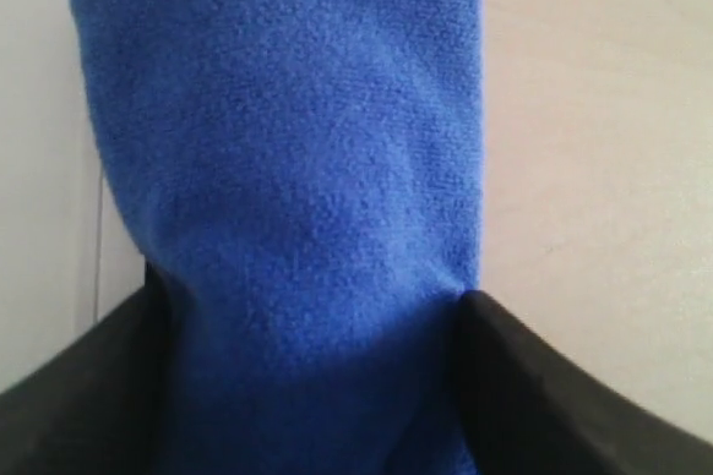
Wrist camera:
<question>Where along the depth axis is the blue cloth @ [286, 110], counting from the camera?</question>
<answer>It's 10.6cm away.</answer>
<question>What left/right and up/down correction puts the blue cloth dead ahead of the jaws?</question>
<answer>It needs 0.5cm left and 4.5cm up.</answer>
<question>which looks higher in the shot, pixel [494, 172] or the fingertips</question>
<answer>Pixel [494, 172] is higher in the shot.</answer>
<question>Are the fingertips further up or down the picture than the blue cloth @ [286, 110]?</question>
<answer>The fingertips are further down in the picture.</answer>
